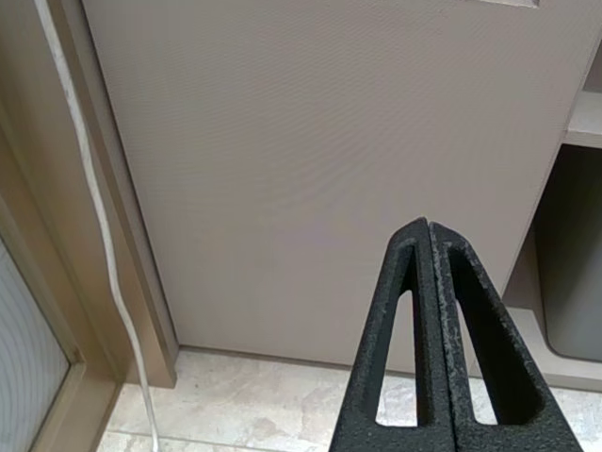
Tell me if the spot at pixel (228,46) is farther away than the floor at (243,429). Reply YES or NO. -> NO.
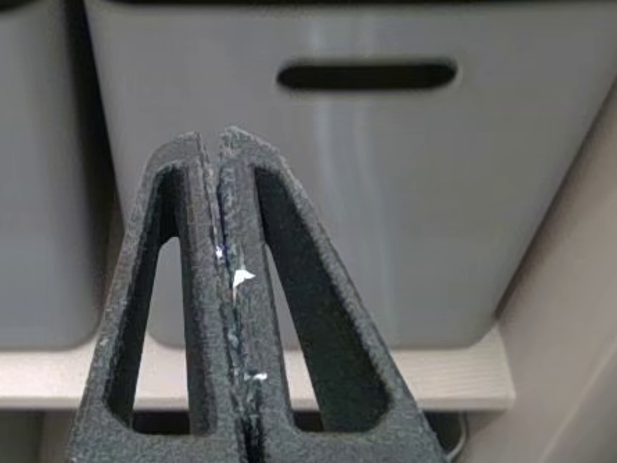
Tell me if the spot at pixel (444,21) is farther away than the spot at pixel (509,180). Reply YES or NO. -> NO.
